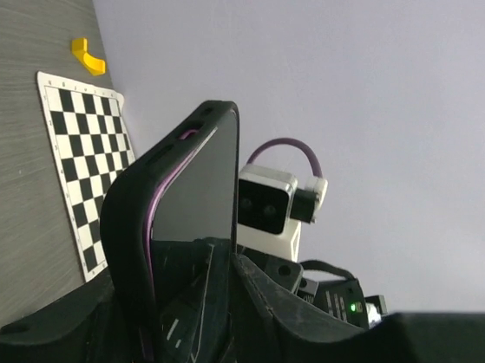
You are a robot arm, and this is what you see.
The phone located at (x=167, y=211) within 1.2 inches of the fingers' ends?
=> no
